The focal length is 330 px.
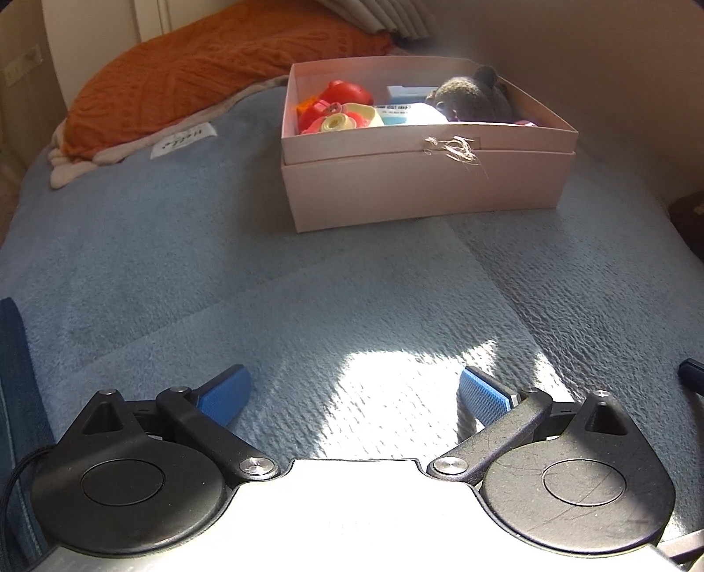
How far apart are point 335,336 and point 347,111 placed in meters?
0.14

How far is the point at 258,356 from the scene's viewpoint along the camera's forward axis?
0.15 metres

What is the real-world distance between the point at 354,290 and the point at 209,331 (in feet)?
0.27

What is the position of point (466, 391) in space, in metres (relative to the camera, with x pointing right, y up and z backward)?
(0.048, -0.043, -0.130)

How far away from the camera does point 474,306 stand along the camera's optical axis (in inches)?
6.64

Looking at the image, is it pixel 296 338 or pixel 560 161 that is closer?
pixel 296 338

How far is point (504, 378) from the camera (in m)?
0.14

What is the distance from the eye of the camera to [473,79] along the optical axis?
198mm

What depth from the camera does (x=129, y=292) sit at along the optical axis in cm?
18.0

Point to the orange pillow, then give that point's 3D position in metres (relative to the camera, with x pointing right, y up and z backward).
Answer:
[198,66], at (-0.234, 0.337, -0.368)

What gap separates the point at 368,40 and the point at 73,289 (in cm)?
54.0

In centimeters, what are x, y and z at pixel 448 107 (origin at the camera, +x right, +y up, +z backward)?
(6.8, 13.1, -20.3)

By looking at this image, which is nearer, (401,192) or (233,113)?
(401,192)

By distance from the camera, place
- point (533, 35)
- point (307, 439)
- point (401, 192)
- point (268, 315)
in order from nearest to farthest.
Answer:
point (307, 439)
point (268, 315)
point (401, 192)
point (533, 35)

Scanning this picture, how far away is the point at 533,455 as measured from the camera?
0.197 ft

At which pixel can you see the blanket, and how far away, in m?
[220,273], 0.189 m

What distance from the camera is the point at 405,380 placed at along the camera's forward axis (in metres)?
0.14

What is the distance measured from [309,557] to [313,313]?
5.34 inches

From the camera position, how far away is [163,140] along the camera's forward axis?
35.1 centimetres

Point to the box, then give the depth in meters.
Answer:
(423, 194), 0.198 meters
